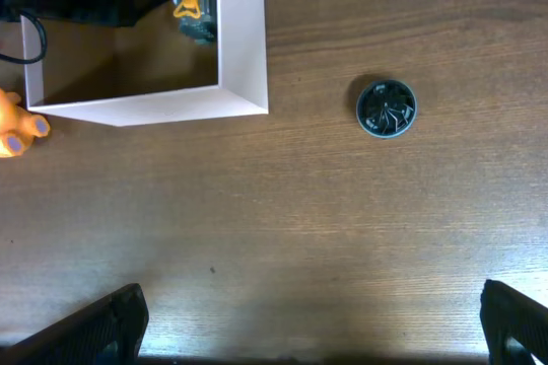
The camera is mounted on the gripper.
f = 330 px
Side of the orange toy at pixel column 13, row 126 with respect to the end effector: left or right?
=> Left
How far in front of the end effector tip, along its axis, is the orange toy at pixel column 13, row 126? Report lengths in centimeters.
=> Approx. 28.5 cm
